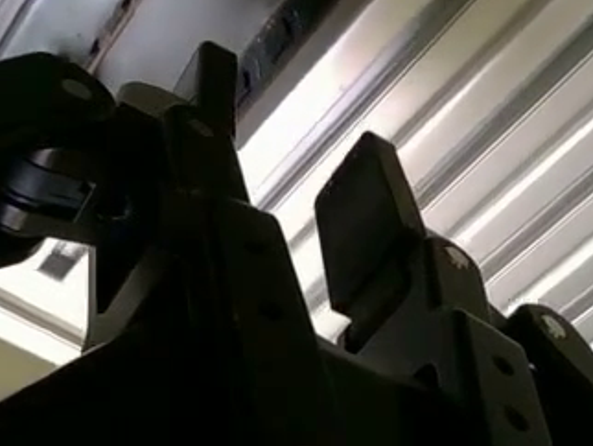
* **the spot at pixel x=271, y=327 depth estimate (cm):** 7.8
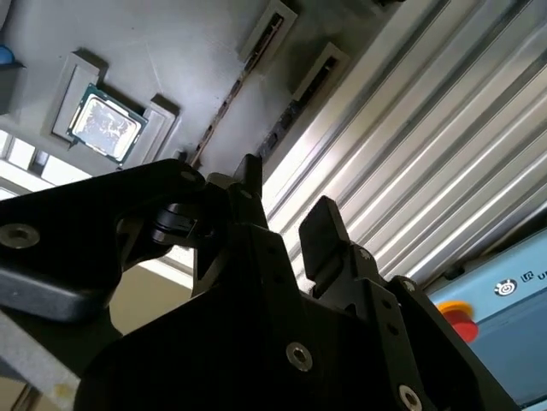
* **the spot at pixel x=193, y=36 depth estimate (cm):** 19.2
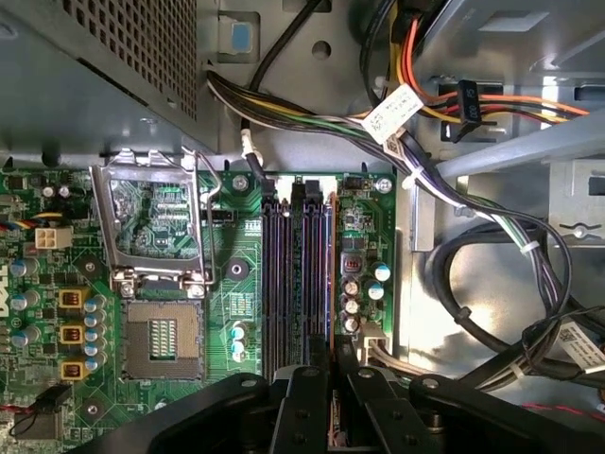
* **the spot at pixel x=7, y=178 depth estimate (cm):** 18.8
